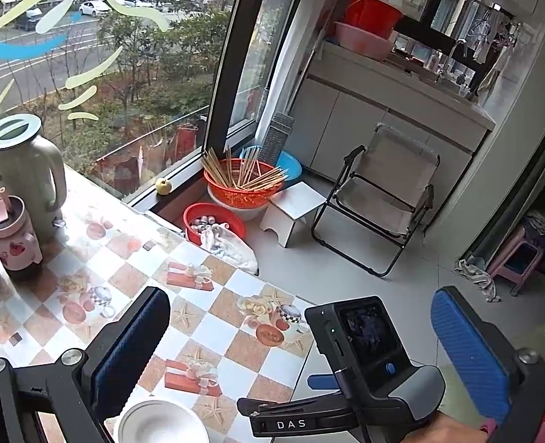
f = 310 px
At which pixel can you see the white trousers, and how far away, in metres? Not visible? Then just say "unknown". unknown
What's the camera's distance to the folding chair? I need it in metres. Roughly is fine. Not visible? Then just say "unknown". 1.6
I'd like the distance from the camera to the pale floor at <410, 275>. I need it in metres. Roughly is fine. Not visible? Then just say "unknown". 1.5
